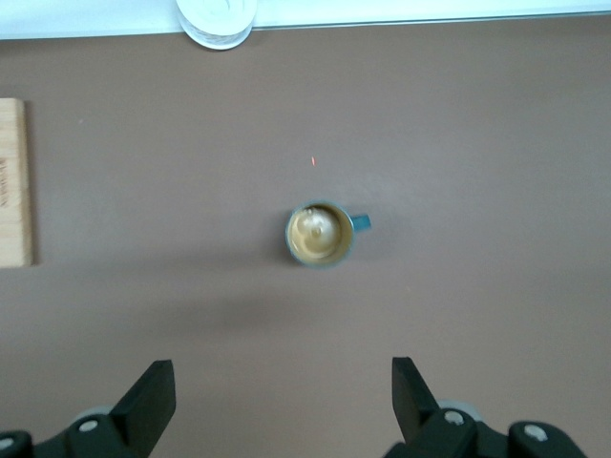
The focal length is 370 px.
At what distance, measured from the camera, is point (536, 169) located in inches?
21.23

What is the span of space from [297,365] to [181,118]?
0.400 meters

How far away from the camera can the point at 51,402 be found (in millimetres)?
539

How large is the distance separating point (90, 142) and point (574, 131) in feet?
2.337

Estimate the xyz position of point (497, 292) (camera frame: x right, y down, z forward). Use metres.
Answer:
(0.280, 0.091, 0.541)

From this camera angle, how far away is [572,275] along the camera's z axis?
54.0cm

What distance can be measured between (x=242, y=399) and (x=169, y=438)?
0.120 meters

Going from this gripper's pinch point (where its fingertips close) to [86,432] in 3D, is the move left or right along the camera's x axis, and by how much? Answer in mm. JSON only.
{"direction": "left", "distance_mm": 50}

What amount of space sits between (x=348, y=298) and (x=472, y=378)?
218 mm

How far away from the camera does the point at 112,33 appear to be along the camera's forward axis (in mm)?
538

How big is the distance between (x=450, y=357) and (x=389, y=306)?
4.59 inches

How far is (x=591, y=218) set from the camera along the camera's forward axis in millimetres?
540

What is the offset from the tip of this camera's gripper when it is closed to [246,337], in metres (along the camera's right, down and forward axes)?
(-0.079, 0.097, 0.377)

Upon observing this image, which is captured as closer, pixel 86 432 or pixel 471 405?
pixel 86 432

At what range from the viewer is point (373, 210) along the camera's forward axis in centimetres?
54.0

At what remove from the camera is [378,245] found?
0.540m

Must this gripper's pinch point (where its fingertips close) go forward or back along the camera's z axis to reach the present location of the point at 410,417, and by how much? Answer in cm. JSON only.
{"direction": "back", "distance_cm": 4.1}

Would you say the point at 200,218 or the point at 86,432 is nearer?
the point at 86,432

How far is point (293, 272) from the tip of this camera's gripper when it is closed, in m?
0.377

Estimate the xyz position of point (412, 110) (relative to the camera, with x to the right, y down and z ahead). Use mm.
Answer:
(154, -176, 539)

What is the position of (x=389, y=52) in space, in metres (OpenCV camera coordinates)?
(0.120, -0.260, 0.538)

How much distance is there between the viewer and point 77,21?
0.538 metres

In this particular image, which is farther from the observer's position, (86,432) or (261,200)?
(261,200)

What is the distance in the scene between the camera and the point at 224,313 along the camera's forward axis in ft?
1.772

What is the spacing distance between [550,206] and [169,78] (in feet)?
1.938
